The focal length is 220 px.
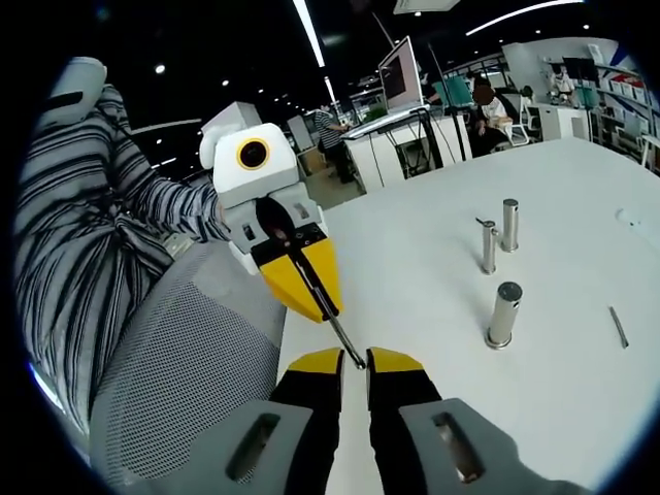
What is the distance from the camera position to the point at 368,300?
0.26 m

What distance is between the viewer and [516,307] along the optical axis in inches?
4.42

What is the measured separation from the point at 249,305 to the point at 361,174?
1928 mm

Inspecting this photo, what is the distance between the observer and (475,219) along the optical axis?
29.5 cm

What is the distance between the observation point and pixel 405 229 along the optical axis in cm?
35.1

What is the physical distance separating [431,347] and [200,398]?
9.65 inches

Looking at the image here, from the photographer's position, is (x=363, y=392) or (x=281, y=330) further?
(x=281, y=330)

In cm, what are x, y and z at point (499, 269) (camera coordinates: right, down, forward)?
(18.0, 2.0, 20.5)

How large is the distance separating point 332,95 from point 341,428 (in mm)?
5144

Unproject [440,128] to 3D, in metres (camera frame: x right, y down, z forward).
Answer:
(0.888, -1.133, 1.617)

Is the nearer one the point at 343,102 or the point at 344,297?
the point at 344,297

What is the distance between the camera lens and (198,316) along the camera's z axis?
22.0 cm

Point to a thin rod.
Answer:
(342, 336)

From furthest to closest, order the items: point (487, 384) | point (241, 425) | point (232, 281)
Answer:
point (232, 281) → point (487, 384) → point (241, 425)

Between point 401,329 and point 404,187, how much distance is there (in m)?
0.39

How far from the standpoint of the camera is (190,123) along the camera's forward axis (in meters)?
2.92

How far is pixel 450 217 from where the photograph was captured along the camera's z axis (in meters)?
0.33

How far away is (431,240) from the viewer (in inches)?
11.82
